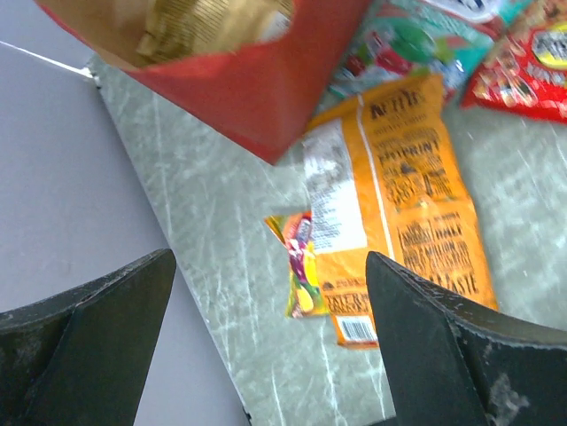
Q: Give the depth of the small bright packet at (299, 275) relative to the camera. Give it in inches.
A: 15.4in.
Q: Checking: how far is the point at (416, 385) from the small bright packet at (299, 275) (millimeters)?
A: 304mm.
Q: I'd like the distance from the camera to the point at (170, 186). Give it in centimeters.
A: 53.2cm.
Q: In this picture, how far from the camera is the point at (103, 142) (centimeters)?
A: 58.2cm.
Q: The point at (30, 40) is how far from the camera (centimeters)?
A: 54.9cm.
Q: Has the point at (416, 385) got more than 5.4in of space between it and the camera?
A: No.
